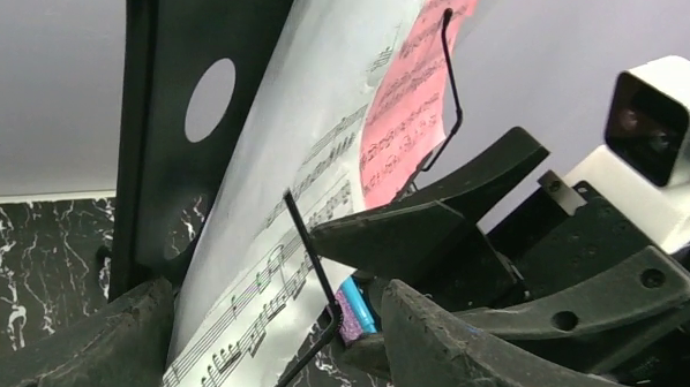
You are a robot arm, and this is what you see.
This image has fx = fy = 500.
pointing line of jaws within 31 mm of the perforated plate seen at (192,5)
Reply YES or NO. NO
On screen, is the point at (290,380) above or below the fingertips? The point at (290,380) appears below the fingertips in the 2D image.
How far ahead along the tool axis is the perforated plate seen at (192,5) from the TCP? About 2.5 cm along the axis.
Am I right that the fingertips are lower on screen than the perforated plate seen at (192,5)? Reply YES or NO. YES.
